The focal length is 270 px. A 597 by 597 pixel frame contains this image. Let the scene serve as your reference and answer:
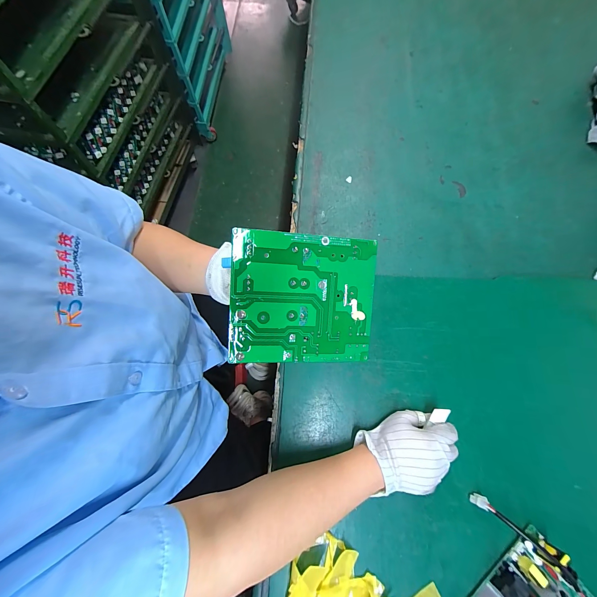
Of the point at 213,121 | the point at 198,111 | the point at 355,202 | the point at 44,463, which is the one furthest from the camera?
the point at 213,121

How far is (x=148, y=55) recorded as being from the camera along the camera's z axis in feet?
3.496

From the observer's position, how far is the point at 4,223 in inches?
7.75

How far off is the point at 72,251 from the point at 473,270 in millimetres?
573

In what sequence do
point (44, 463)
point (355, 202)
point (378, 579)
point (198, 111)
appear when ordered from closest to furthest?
1. point (44, 463)
2. point (378, 579)
3. point (355, 202)
4. point (198, 111)

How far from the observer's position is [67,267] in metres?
0.231

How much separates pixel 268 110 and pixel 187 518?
1959 mm

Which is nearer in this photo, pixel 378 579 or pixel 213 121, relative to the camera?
pixel 378 579

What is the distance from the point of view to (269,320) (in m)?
0.252

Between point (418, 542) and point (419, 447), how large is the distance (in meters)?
0.134

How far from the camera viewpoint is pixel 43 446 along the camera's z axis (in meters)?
0.190

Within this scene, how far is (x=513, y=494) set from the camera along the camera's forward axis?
0.371 meters

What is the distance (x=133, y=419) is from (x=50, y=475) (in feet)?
0.216

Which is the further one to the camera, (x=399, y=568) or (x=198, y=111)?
(x=198, y=111)

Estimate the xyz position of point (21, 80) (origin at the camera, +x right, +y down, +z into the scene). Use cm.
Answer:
(-63.5, -49.9, 61.7)

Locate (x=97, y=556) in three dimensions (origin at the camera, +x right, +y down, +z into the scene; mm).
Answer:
(-142, 182, 191)

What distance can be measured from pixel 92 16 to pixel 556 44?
1238mm

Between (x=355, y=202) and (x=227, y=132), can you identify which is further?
(x=227, y=132)

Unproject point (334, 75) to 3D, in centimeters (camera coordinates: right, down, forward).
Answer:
(8.7, -53.8, 64.9)

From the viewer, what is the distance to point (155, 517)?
226 mm

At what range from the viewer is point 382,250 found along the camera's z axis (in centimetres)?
49.8

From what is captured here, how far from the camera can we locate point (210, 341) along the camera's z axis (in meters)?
0.499

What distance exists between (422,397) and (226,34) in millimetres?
2072
